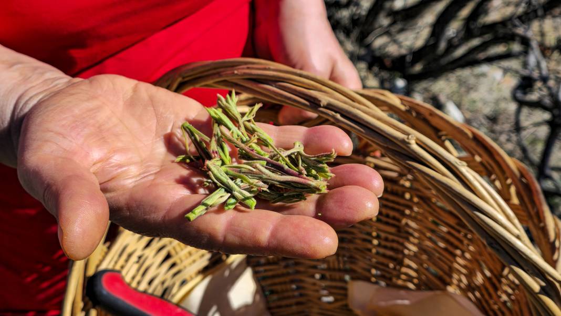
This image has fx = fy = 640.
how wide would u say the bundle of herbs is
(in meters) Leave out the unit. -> 0.049
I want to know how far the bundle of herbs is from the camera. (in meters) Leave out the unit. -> 0.291
